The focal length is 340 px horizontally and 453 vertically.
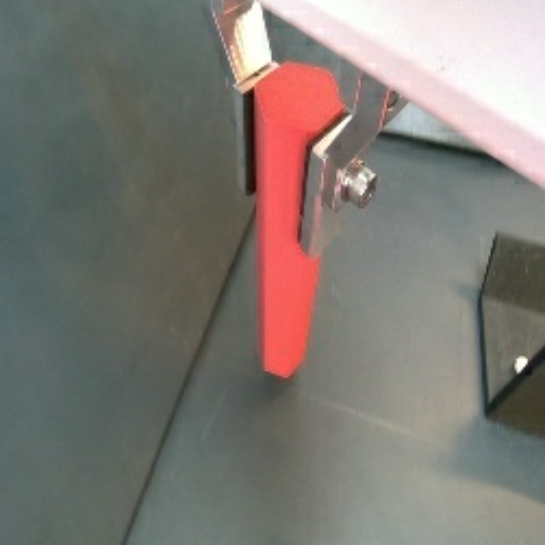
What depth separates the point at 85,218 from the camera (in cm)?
21.3

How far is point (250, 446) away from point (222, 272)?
4.25 inches

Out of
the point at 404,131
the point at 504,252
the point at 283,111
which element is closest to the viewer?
the point at 283,111

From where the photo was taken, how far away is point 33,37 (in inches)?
8.19

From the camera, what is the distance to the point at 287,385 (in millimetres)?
253

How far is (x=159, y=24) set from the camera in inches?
11.09

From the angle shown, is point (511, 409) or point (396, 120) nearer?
point (511, 409)

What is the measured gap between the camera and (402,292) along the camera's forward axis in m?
0.291

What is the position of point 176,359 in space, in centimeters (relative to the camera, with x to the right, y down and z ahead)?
(-6.9, 4.7, 24.3)

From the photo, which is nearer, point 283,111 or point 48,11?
point 283,111

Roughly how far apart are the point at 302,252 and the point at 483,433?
0.563 feet

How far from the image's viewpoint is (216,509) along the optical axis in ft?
0.700

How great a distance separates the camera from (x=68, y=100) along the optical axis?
21.7cm

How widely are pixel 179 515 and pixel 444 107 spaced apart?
0.220 m

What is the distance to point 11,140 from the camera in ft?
0.624

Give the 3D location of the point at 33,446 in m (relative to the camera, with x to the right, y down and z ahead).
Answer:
(-0.126, 0.069, 0.174)

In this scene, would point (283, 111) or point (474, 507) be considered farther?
point (474, 507)

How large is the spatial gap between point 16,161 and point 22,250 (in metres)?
0.040

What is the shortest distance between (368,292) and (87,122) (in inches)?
9.18

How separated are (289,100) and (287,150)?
14mm

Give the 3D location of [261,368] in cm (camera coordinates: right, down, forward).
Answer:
(-0.8, 5.4, 25.9)

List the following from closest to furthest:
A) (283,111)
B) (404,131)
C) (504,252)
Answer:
(283,111), (504,252), (404,131)

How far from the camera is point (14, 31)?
0.659 feet
